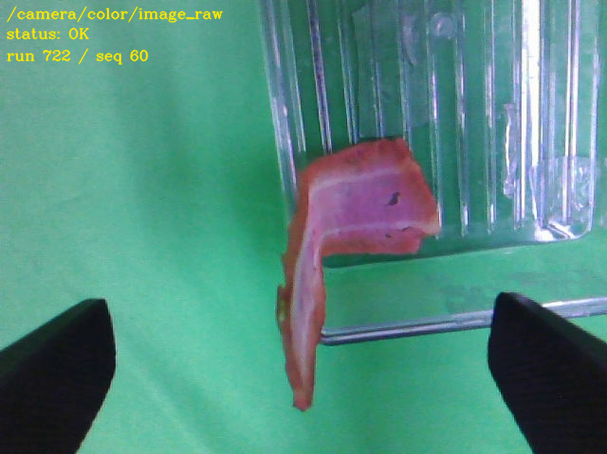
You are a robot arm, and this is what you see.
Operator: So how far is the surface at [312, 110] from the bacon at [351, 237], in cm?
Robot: 5.6
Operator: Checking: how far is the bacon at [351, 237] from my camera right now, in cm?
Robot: 19.8
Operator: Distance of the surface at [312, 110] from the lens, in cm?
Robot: 18.7
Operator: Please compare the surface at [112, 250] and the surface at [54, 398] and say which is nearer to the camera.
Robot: surface at [54, 398]
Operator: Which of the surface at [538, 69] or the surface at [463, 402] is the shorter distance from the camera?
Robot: surface at [538, 69]
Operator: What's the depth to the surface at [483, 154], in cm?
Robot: 19.3
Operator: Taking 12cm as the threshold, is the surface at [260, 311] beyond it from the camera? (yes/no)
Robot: Yes.
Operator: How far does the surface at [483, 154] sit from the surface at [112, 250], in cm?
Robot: 16.1
